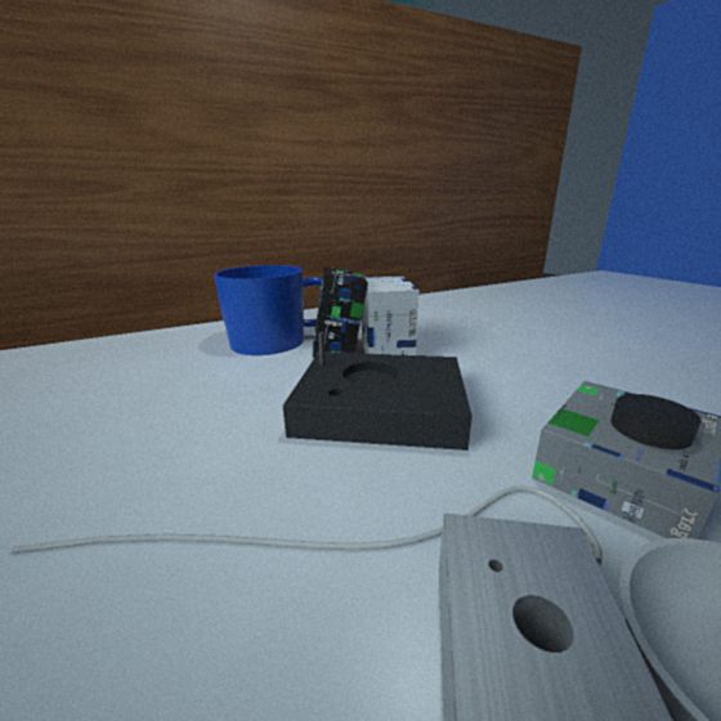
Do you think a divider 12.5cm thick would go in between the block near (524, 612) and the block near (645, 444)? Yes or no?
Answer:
no
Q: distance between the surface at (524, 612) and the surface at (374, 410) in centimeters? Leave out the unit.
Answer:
14.3
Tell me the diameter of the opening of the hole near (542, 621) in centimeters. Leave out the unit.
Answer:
1.8
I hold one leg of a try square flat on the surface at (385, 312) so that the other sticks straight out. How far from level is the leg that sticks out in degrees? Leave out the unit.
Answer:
0
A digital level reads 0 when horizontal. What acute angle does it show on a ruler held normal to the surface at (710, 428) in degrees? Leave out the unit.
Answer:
90
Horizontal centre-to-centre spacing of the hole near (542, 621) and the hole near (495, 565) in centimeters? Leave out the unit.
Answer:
2.1
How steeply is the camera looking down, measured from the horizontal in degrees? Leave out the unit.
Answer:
23
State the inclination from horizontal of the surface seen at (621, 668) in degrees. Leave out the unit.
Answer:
0
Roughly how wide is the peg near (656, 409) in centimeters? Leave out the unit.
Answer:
3.8
